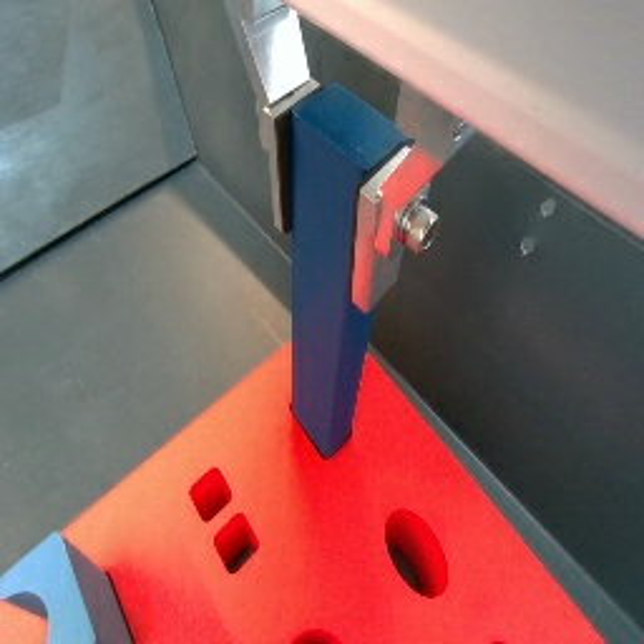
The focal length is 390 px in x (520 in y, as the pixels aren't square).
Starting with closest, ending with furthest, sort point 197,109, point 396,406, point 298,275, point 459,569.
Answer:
point 298,275 → point 459,569 → point 396,406 → point 197,109

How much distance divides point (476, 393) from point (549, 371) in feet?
0.16

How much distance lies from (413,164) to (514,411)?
0.20 metres

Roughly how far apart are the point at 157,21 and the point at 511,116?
43.8 centimetres

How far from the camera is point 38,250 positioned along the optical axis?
344 mm

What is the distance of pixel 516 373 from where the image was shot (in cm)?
25.1

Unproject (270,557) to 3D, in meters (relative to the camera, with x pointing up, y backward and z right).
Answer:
(-0.090, -0.199, -0.023)

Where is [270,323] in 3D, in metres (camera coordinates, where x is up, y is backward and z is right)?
(-0.001, -0.330, -0.037)

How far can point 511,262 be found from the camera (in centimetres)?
23.7

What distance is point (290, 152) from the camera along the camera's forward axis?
0.14 metres

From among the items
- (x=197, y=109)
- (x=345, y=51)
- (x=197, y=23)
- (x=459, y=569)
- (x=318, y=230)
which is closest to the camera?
(x=318, y=230)

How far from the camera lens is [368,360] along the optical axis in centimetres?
25.8

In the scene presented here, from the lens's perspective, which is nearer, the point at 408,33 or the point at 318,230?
the point at 408,33

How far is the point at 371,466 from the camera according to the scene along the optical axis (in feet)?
0.74

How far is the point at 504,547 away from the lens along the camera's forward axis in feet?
0.68

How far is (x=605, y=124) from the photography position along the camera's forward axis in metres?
0.06

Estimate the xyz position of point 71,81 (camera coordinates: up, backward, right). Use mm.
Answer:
(166, -359, -224)

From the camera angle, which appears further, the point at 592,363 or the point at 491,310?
the point at 491,310

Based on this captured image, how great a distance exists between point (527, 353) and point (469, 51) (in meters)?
0.21

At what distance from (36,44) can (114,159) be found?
0.09 metres

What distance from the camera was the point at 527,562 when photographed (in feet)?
0.67

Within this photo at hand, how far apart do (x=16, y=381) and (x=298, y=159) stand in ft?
0.91

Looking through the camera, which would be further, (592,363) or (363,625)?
(592,363)
